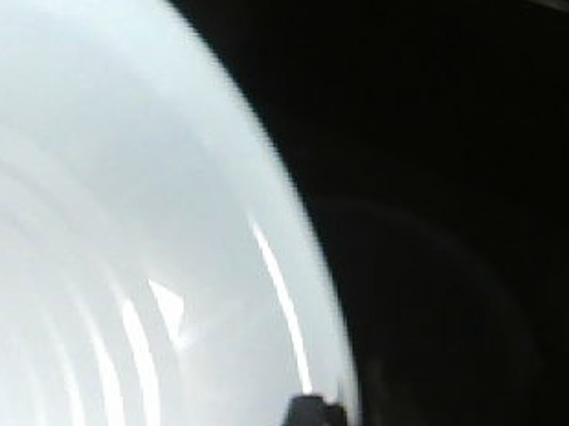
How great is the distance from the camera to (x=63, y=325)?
140 mm

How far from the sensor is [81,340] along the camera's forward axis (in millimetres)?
139

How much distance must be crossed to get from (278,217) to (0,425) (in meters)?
0.055

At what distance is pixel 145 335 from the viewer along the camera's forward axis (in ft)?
0.449

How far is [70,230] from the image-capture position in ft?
0.460

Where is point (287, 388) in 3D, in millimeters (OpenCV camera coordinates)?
(0, 25, 128)

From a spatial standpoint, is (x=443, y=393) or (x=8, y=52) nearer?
(x=8, y=52)

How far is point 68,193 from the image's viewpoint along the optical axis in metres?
0.140

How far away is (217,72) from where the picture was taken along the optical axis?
127 millimetres

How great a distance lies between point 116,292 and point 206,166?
0.024m

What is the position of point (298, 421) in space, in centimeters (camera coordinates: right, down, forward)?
(0.2, 2.4, 10.3)

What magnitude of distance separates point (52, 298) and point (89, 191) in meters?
0.017

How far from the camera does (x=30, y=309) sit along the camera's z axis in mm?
141

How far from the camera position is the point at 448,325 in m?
0.240

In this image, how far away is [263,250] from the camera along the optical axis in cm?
12.9

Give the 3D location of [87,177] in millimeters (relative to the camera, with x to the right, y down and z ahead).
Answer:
(-30, -5, 139)

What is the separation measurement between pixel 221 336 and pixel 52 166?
0.037 metres

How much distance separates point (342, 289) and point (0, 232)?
4.95 inches

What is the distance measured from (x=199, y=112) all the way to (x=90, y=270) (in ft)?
0.099

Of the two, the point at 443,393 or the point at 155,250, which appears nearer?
the point at 155,250
